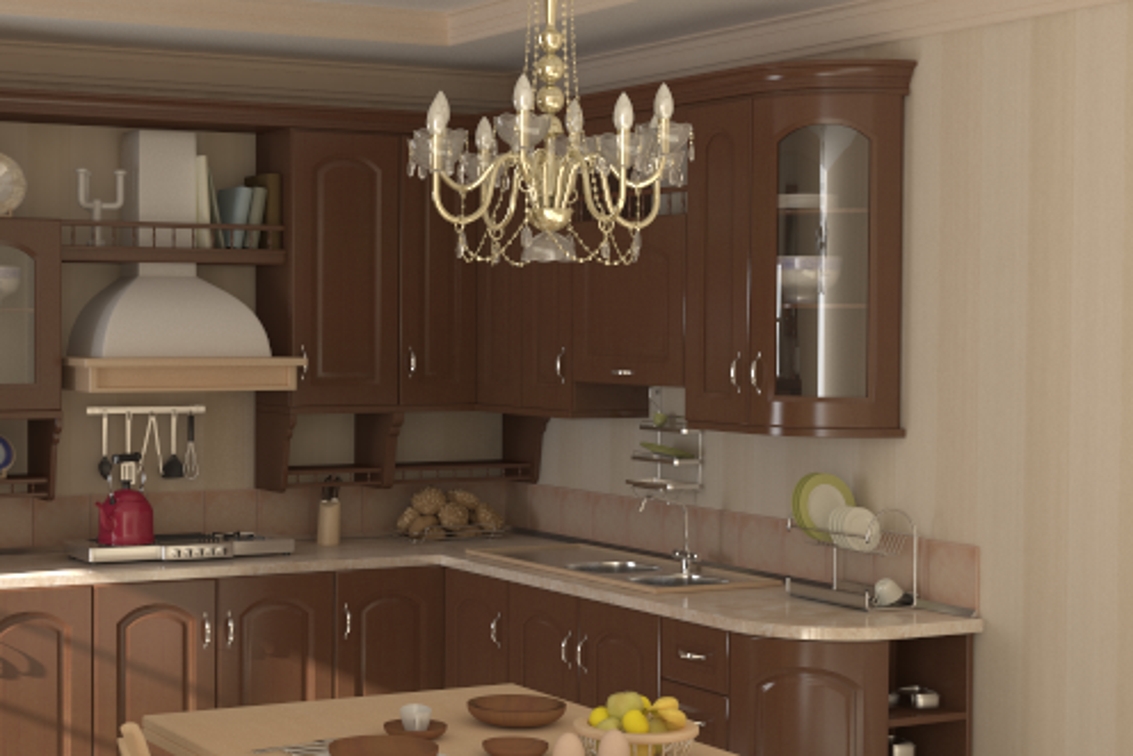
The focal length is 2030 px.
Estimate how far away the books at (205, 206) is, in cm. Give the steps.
Edge pixels: (204, 153), (207, 248)
True size ≈ 31.5 cm
Apparent size = √((207 - 204)² + (248 - 153)²) = 95 px
Depth = focal length × true size / apparent size = 2030 × 31.5 / 95 = 673.1 cm
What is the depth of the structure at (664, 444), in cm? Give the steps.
Edge pixels: (661, 387), (641, 499)
True size ≈ 36.1 cm
Apparent size = √((661 - 641)² + (499 - 387)²) = 114 px
Depth = focal length × true size / apparent size = 2030 × 36.1 / 114 = 642.8 cm
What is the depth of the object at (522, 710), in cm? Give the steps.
Edge pixels: (467, 708), (566, 708)
True size ≈ 20.2 cm
Apparent size = 566 - 467 = 99 px
Depth = focal length × true size / apparent size = 2030 × 20.2 / 99 = 414.2 cm
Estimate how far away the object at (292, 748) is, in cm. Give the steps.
Edge pixels: (255, 752), (330, 741)
True size ≈ 14.9 cm
Apparent size = √((330 - 255)² + (752 - 741)²) = 76 px
Depth = focal length × true size / apparent size = 2030 × 14.9 / 76 = 398.0 cm
